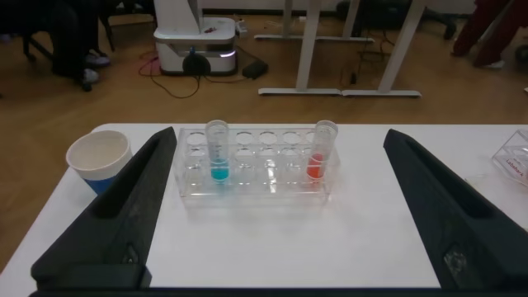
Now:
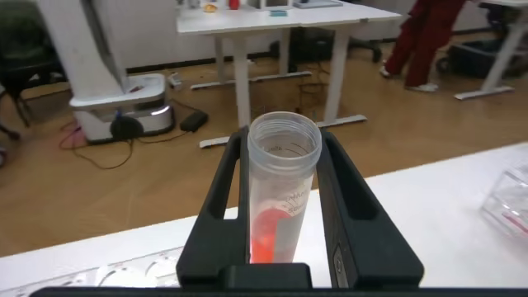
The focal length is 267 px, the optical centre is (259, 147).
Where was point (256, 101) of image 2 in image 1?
[315, 60]
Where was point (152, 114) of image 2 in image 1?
[220, 56]
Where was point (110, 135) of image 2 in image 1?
[181, 69]
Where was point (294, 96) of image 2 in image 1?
[352, 62]
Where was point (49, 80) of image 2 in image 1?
[132, 10]
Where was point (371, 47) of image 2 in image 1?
[446, 22]
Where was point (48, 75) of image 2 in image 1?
[132, 5]
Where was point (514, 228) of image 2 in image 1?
[511, 171]
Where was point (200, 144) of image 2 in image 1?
[259, 91]
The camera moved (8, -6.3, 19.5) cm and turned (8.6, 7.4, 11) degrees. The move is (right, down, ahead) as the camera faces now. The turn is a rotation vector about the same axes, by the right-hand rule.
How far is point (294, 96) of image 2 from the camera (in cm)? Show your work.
In image 1: (352, 62)
Lens distortion: small
Without the rotation = (352, 62) rotated by (-8.6, -7.4, -11) degrees = (299, 94)
Disparity in x = 299 - 294 = 5 px, too small to triangulate
Depth ~ 227.9 cm
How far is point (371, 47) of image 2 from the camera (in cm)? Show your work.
In image 1: (446, 22)
Lens distortion: small
Without the rotation = (446, 22) rotated by (-8.6, -7.4, -11) degrees = (370, 49)
Disparity in y = 49 - 47 = 2 px, too small to triangulate
Depth ~ 288.7 cm
